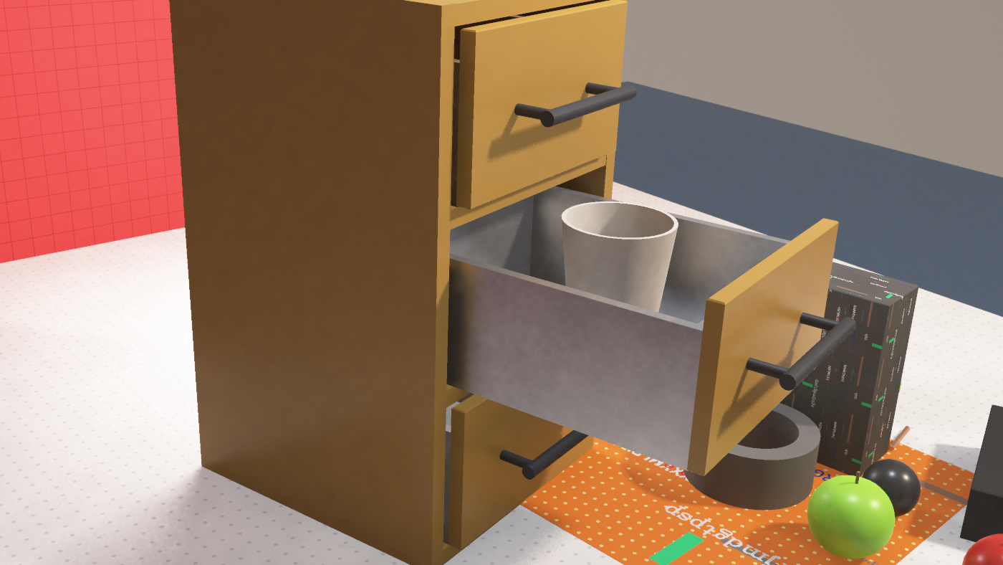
The camera sees point x=408, y=489 at a depth of 83.4 cm.
Point x=447, y=259 lies at a distance from the ball at x=895, y=483 of about 42.7 cm.
The 3D distance between point x=905, y=492 and point x=308, y=467 comes to 47.9 cm.
The estimated depth of the ball at x=895, y=483 from the camera is 91.8 cm.
